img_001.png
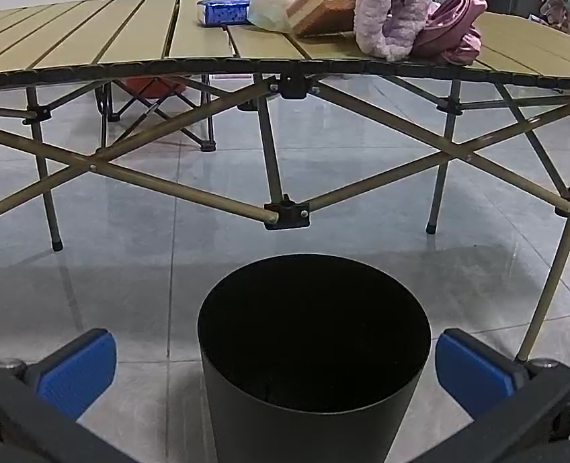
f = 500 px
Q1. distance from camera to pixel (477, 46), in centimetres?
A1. approx. 39.3 cm

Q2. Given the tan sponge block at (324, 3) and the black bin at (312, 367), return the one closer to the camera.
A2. the tan sponge block

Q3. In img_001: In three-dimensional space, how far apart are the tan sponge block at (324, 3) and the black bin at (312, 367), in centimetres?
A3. approx. 42.5 cm

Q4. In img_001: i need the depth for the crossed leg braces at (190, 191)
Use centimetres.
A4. approx. 50.4 cm

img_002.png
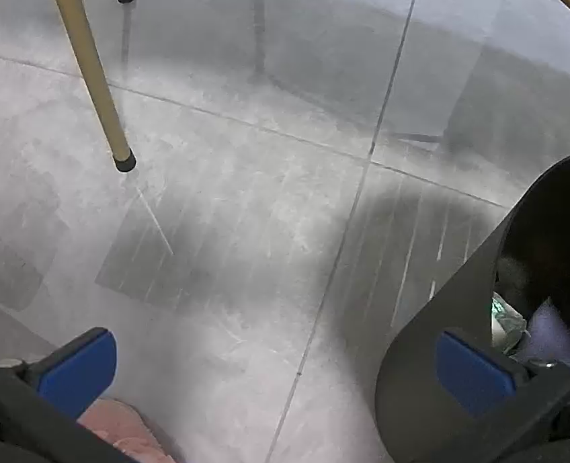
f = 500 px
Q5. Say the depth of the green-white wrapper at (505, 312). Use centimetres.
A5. approx. 42.1 cm

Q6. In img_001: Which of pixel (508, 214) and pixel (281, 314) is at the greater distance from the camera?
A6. pixel (508, 214)

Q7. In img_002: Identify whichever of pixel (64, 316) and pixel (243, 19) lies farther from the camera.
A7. pixel (243, 19)

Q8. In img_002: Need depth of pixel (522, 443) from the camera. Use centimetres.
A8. approx. 7.2 cm

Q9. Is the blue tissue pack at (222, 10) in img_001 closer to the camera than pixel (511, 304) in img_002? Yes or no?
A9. no

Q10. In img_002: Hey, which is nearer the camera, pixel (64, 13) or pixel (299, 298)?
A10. pixel (64, 13)

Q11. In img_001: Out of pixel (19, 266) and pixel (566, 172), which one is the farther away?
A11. pixel (566, 172)

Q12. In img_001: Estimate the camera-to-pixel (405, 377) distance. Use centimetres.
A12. approx. 49.1 cm

